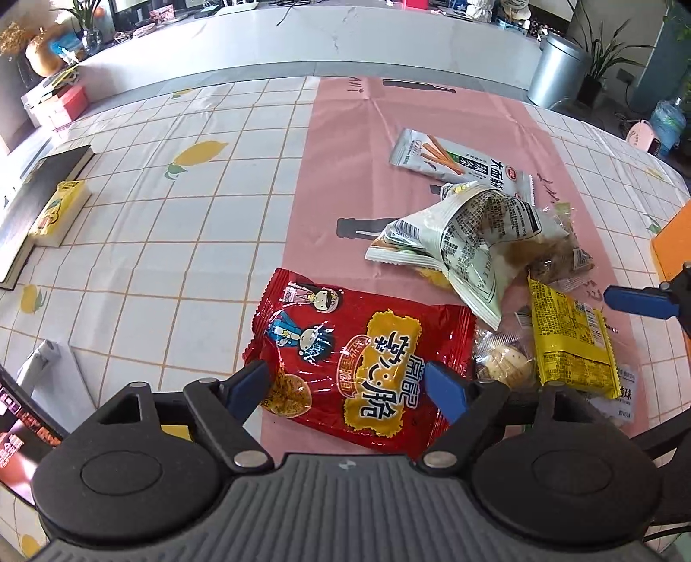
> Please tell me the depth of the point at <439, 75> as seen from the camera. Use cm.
approx. 124.7 cm
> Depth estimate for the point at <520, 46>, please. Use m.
approx. 1.083 m
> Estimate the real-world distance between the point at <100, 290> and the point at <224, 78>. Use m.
approx. 1.421 m
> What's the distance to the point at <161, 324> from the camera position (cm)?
approx. 19.1 cm
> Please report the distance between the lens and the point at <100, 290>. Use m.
approx. 0.201 m
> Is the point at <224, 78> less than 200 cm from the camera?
yep
